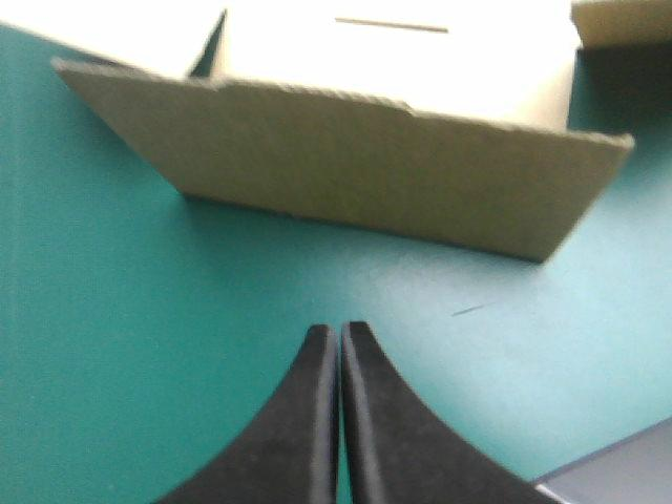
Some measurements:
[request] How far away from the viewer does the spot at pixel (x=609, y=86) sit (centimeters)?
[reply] 24.3 cm
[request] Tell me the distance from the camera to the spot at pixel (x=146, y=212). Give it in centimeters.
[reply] 26.6 cm
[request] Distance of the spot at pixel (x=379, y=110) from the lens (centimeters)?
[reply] 14.7 cm
